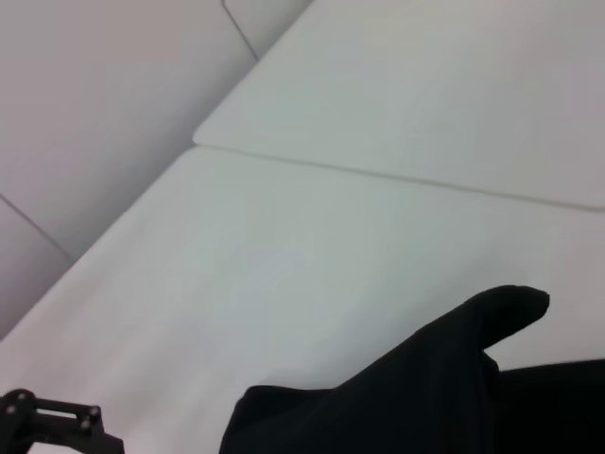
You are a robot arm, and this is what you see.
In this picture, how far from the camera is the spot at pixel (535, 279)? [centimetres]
Looks like 37.9 cm.

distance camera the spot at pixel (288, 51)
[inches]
The camera is 32.7 in from the spot at pixel (288, 51).

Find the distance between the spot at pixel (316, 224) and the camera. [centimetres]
It's 52.9 cm away.

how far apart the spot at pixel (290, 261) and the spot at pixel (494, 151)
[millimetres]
Around 197 mm, point to point.

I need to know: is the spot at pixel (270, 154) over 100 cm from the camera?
No.

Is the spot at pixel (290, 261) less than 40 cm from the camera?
No.

